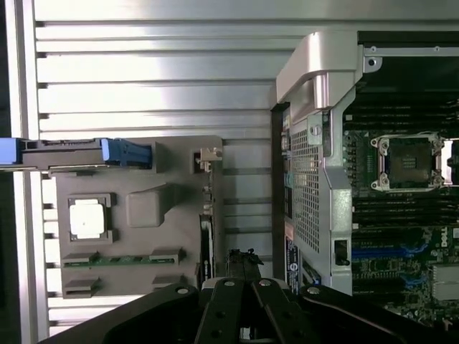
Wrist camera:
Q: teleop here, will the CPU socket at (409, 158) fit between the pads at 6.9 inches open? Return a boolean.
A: True
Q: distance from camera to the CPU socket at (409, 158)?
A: 14.4 inches
